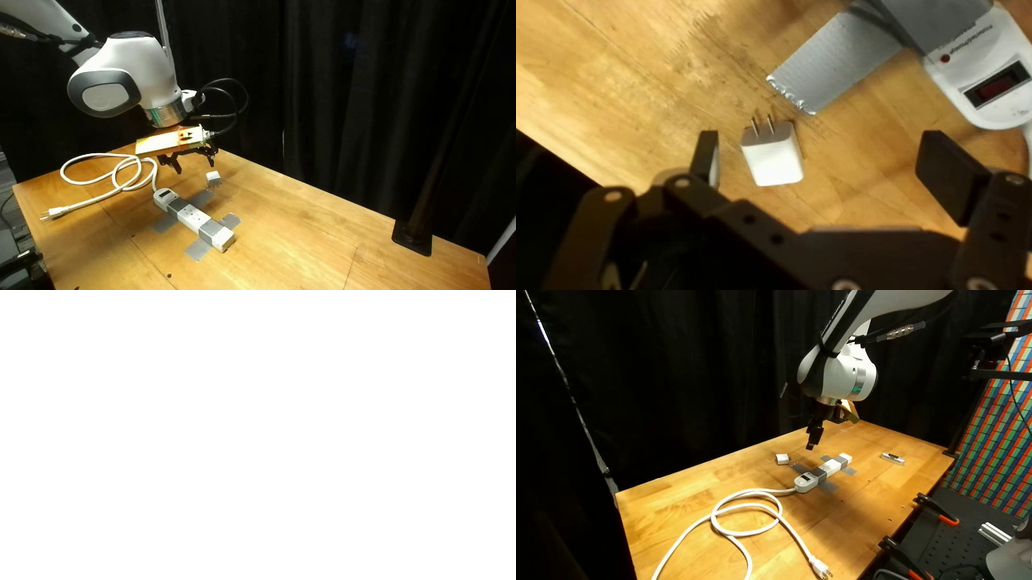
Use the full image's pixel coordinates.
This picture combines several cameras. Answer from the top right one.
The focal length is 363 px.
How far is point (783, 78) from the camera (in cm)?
26.9
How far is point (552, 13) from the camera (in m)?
0.270
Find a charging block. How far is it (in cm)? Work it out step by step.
Location: (774, 161)
Edge pixels: (766, 118), (775, 185)
Size in pixels = sqrt((775 - 766)^2 + (185 - 118)^2) = 68 px
Physical size: about 5.4 cm
Depth = focal length * physical size / size in pixels = 363 * 5.4 / 68 = 28.8 cm
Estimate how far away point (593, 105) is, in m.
0.313
